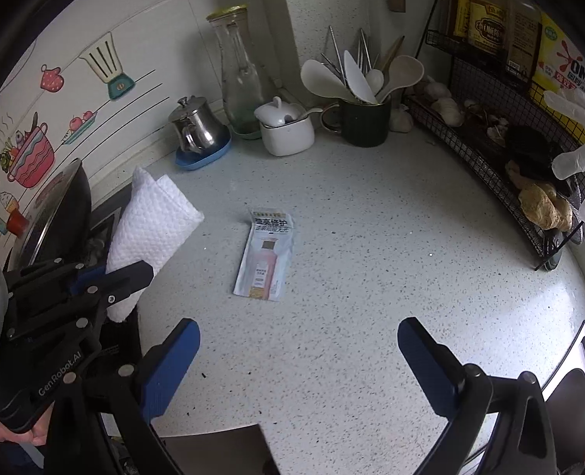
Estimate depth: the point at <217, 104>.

about 43.2cm

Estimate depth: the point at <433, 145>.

about 35.1cm

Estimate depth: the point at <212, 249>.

about 30.9cm

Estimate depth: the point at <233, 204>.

about 34.7cm

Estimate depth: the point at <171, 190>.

about 12.1cm

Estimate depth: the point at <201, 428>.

about 18.5cm

